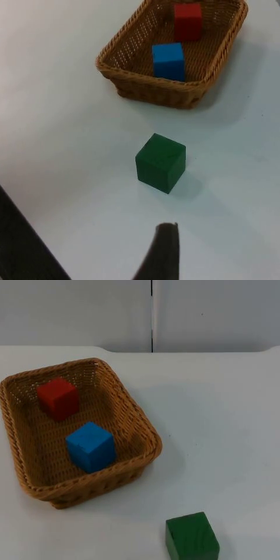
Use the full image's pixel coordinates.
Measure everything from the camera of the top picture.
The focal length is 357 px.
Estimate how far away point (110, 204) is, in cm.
46.8
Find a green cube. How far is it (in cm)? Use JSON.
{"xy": [160, 163], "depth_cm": 44.9}
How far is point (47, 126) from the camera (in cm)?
56.8
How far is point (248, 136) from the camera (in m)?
0.538
